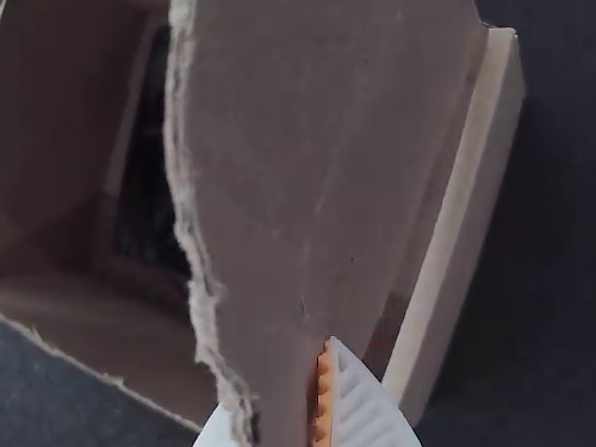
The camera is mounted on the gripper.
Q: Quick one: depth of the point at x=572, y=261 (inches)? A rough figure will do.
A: Close to 9in.
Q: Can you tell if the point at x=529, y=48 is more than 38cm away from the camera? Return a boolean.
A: False
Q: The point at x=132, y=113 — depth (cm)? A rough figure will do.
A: Maybe 29cm.
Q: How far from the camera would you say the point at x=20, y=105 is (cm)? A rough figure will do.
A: Close to 23cm.
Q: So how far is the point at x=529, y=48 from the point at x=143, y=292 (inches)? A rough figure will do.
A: About 7in apart.
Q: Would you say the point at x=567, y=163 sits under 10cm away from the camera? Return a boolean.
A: False
